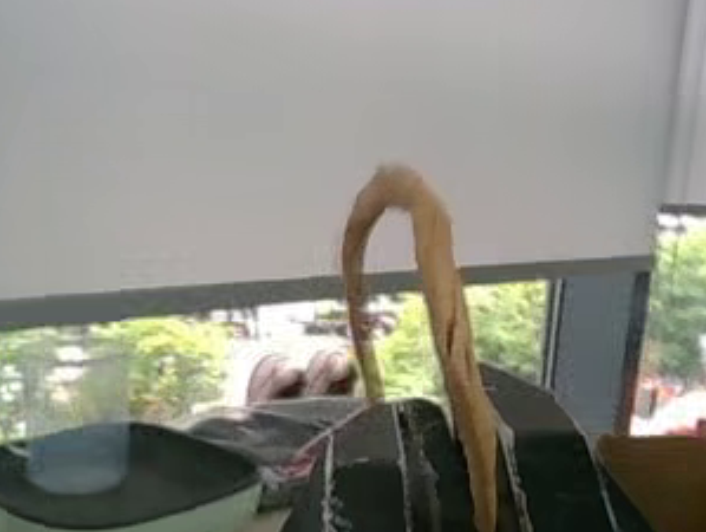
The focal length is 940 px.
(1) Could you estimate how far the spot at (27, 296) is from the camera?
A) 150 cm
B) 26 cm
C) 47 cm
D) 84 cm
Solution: D
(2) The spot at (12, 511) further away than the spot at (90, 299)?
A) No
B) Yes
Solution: A
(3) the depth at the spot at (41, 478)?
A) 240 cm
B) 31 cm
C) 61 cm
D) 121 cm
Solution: C
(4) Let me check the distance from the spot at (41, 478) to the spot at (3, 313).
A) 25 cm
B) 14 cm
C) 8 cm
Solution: A
